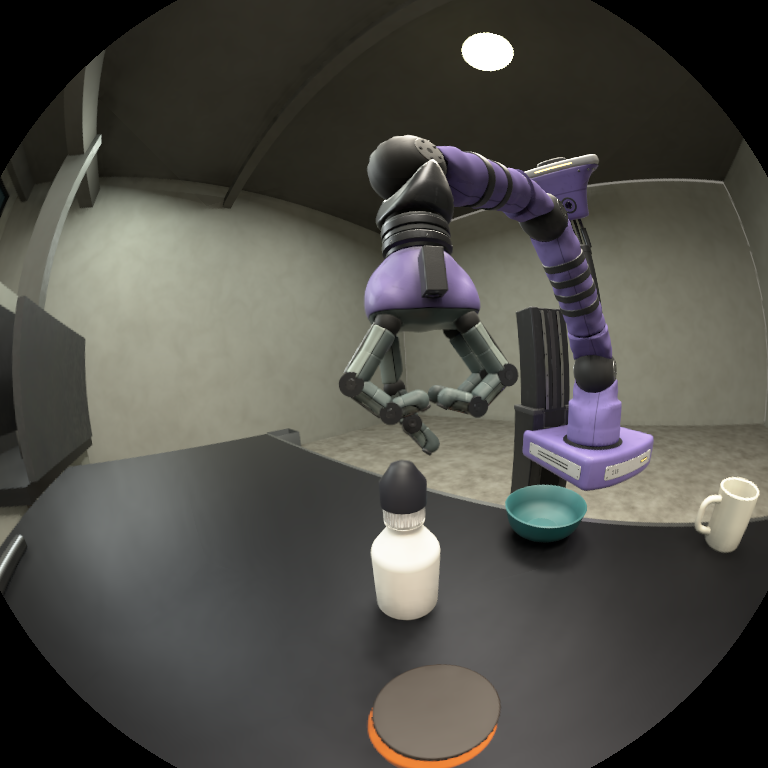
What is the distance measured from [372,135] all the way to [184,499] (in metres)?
3.96

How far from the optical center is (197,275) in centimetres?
270.9

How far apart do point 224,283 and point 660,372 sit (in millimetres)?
6739

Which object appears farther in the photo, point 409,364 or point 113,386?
point 409,364

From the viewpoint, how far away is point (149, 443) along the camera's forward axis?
227.7 centimetres

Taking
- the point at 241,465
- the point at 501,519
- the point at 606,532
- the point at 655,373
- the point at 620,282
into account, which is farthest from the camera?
the point at 620,282

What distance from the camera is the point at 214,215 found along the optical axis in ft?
8.98

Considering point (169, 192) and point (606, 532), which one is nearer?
point (606, 532)

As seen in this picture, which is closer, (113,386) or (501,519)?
(501,519)

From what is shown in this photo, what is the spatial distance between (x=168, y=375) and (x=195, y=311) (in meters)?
0.90

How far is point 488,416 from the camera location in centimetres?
481.1

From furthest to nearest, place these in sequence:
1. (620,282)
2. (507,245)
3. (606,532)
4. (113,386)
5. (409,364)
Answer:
(409,364) → (507,245) → (620,282) → (113,386) → (606,532)

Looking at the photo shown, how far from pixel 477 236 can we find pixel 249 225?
166.10 inches

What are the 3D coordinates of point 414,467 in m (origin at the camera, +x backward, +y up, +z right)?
(-0.212, -0.070, 0.026)

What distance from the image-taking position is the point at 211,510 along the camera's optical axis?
1.357ft

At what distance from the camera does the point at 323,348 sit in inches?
169.05

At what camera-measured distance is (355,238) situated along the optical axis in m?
4.77

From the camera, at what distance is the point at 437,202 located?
0.17 meters

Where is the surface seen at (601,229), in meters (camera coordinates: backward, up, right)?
(-2.830, 2.639, 3.715)

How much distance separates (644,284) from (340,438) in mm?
5787

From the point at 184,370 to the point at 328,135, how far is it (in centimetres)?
354.0

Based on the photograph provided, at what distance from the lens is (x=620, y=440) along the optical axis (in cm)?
44.0

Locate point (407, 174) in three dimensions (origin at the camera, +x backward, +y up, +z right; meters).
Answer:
(-0.173, 0.177, 0.020)
